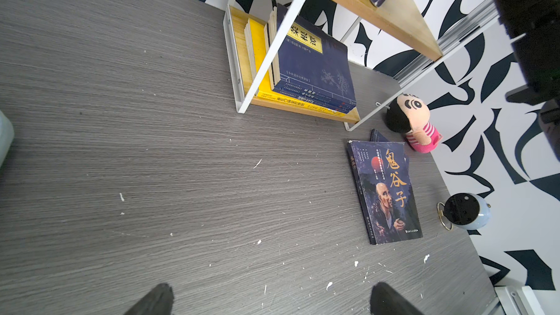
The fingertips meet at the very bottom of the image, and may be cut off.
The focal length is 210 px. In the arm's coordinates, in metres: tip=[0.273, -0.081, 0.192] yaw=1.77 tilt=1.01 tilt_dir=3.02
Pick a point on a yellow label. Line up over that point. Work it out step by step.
Yellow label: pixel (298, 32)
Going straight down, the gripper lands at: (196, 293)
Offset right in the image: about 0.100 m
Offset up in the image: about 0.384 m
Image right, in the arm's axes = (cos(yaw), sin(yaw)) = (cos(1.77), sin(1.77)) = (-0.198, 0.980)
Image up, in the arm's axes = (-sin(yaw), cos(yaw)) = (-0.980, -0.198)
Move = offset right * image right + offset up * image up = 0.100 * (-0.198, 0.980) + 0.384 * (-0.980, -0.198) = (-0.396, 0.022) m
Goal = tip + move = (0.273, -0.081) + (-0.396, 0.022) = (-0.123, -0.059) m
Length of the move = sqrt((-0.396)^2 + 0.022^2) = 0.397 m
Lined up already (within 0.02 m)? 0.397 >= 0.02, so no
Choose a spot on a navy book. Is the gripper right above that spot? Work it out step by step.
Navy book: pixel (311, 66)
Going straight down, the gripper lands at: (196, 293)
Offset right in the image: about 0.132 m
Offset up in the image: about 0.336 m
Image right, in the arm's axes = (cos(yaw), sin(yaw)) = (cos(1.77), sin(1.77)) = (-0.198, 0.980)
Image up, in the arm's axes = (-sin(yaw), cos(yaw)) = (-0.980, -0.198)
Move = offset right * image right + offset up * image up = 0.132 * (-0.198, 0.980) + 0.336 * (-0.980, -0.198) = (-0.355, 0.063) m
Goal = tip + move = (0.273, -0.081) + (-0.355, 0.063) = (-0.082, -0.018) m
Length of the move = sqrt((-0.355)^2 + 0.063^2) = 0.361 m
Lined up (within 0.02 m)? 0.361 >= 0.02, so no
